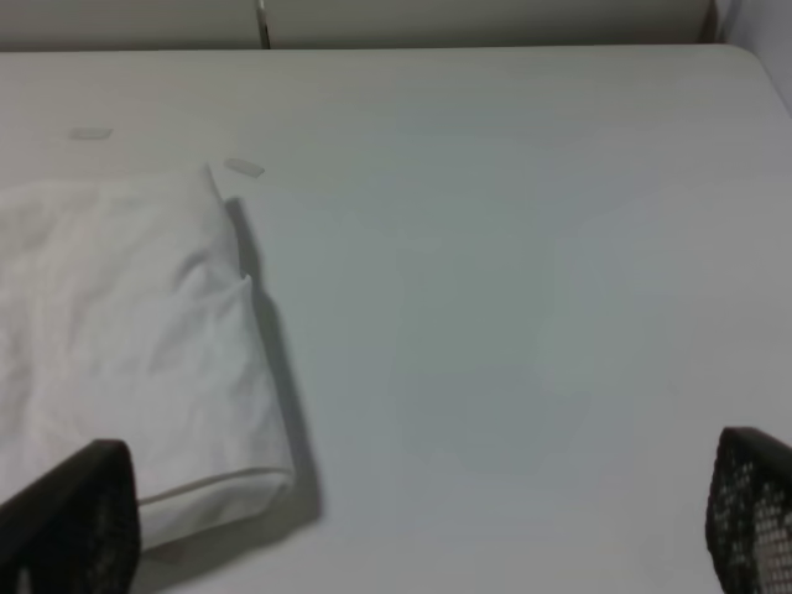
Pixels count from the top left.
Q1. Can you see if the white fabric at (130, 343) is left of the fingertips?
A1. Yes

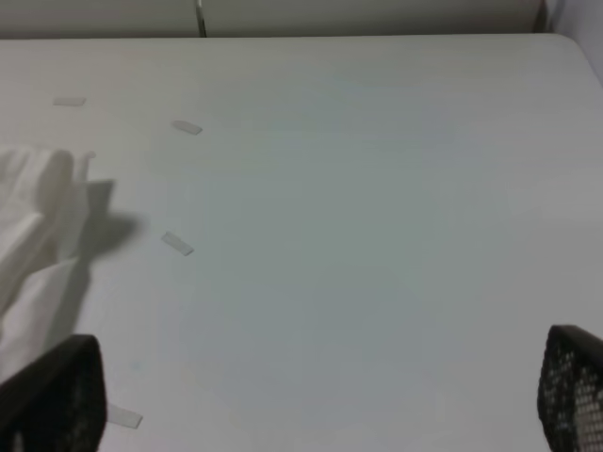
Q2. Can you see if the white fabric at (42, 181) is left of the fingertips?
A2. Yes

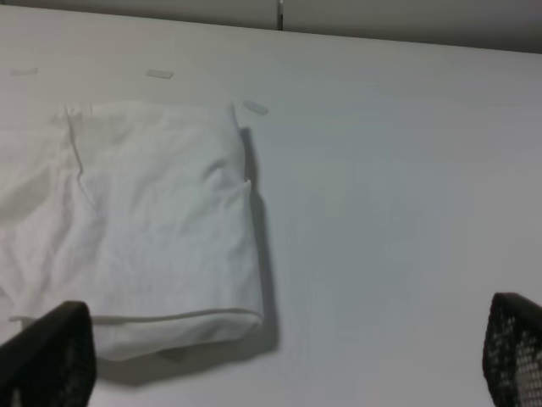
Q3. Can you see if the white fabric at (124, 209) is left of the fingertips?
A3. Yes

